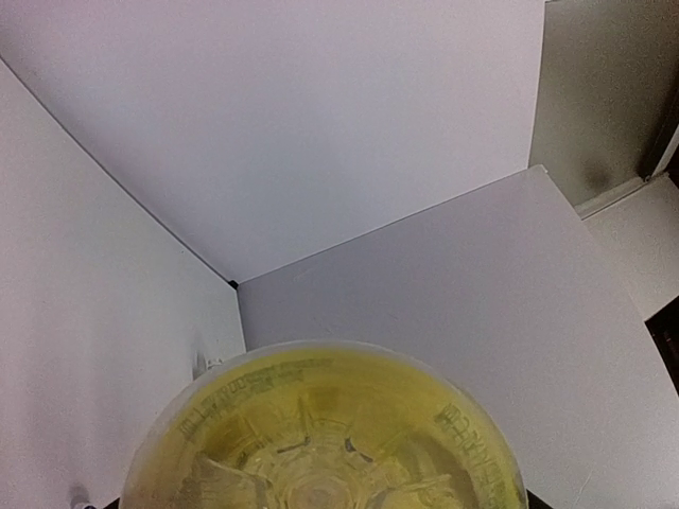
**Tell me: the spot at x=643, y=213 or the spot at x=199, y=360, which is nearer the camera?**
the spot at x=199, y=360

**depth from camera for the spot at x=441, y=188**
about 93.4 centimetres

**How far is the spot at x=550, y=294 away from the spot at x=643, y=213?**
about 120.8 centimetres

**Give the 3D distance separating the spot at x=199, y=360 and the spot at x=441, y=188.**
about 72.9 centimetres

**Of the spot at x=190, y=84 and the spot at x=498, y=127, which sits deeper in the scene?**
the spot at x=498, y=127

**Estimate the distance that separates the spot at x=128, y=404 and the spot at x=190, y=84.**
about 49.6 centimetres

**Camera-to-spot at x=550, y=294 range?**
about 77.5 centimetres

